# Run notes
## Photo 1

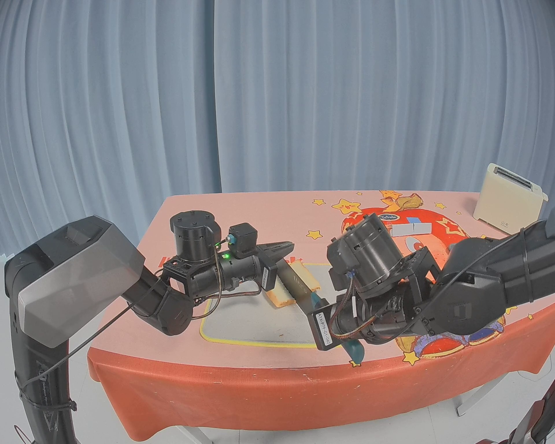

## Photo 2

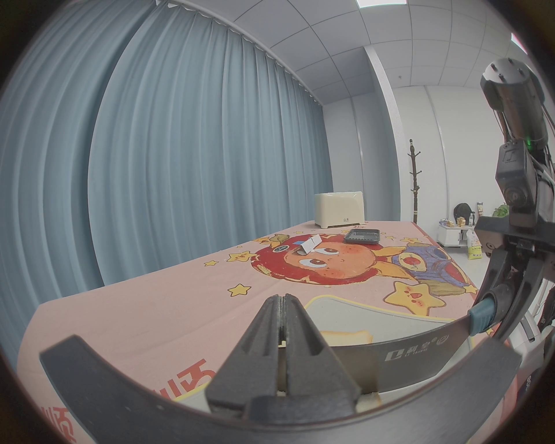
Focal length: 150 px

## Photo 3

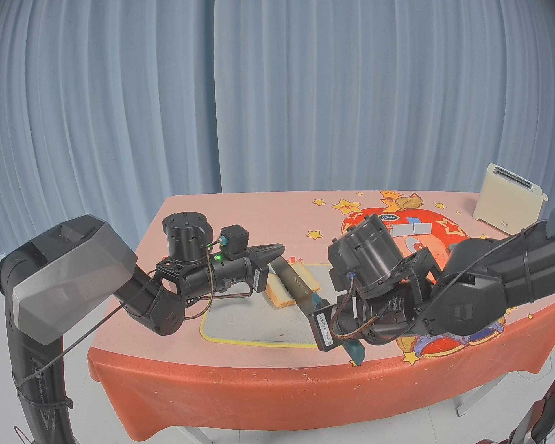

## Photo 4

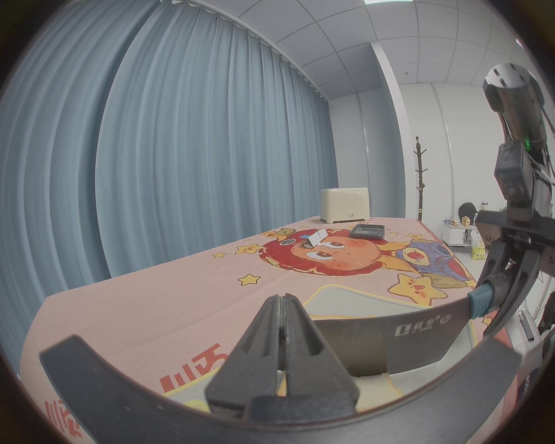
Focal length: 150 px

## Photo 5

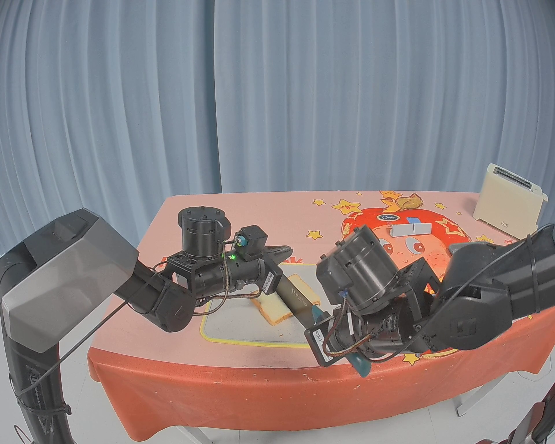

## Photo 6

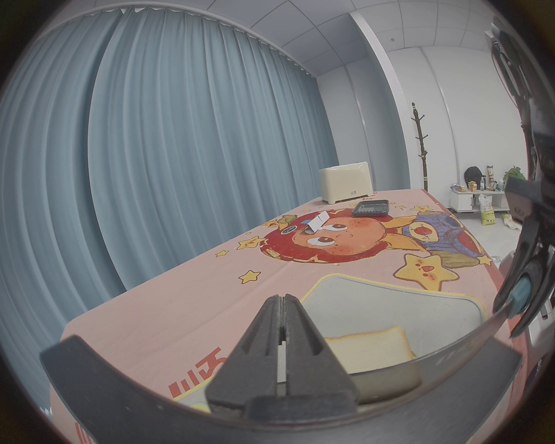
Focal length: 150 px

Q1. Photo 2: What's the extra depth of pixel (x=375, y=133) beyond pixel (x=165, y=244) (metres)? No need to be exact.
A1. 1.4 meters

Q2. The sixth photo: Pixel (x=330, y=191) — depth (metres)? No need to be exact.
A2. 0.6 meters

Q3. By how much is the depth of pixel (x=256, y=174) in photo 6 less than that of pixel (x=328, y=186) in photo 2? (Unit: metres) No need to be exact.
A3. 1.4 meters

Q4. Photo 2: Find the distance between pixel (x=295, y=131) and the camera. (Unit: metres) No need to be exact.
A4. 1.8 meters

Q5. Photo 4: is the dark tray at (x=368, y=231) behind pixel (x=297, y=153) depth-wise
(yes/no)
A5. no

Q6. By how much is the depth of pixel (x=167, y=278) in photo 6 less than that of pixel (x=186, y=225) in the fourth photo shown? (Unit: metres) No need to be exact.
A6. 0.5 meters

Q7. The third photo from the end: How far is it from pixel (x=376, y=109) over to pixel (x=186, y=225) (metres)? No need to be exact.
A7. 3.3 meters

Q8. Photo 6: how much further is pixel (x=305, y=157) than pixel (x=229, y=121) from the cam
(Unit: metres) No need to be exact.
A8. 0.8 meters

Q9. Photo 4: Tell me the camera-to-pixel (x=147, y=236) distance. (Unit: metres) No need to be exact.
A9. 0.6 meters

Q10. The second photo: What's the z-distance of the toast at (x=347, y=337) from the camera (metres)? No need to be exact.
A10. 0.1 meters

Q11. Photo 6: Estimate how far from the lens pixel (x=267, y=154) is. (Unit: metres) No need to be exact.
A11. 1.3 meters

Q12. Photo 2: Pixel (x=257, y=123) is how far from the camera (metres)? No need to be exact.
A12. 1.3 meters

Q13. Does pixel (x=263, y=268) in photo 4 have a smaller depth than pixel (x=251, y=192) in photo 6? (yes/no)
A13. yes

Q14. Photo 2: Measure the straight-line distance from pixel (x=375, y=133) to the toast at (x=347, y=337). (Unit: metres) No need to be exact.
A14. 3.1 meters

